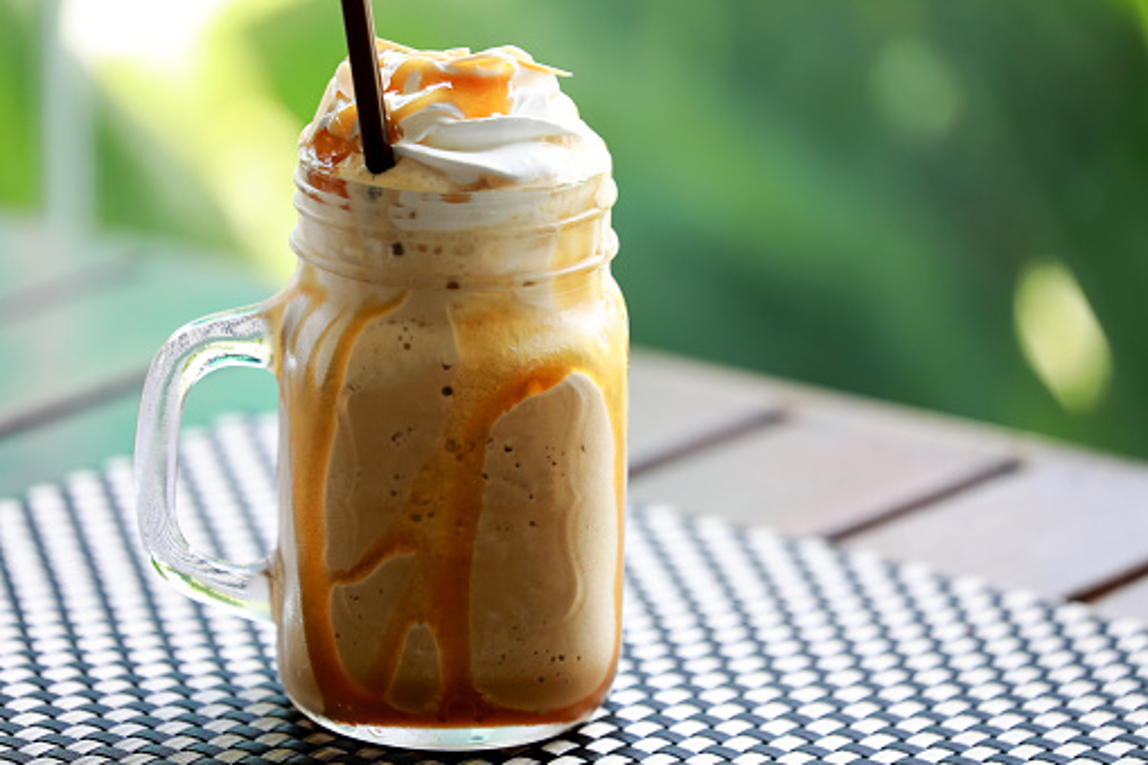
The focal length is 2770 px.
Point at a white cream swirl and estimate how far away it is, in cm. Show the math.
Position in the image: (470, 120)
Opposite edges: (323, 100), (603, 143)
Span in the image = √((603 − 323)² + (143 − 100)²) = 283 px
Real span ≈ 6.1 cm
Depth = focal length × real span / span in the image = 2770 × 6.1 / 283 = 59.7 cm
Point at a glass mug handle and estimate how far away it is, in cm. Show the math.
Position in the image: (163, 456)
Opposite edges: (195, 321), (195, 599)
Span in the image = 599 − 321 = 278 px
Real span ≈ 6.4 cm
Depth = focal length × real span / span in the image = 2770 × 6.4 / 278 = 63.8 cm
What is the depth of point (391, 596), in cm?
60.9
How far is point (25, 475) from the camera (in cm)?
78.5
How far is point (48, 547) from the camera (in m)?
0.727
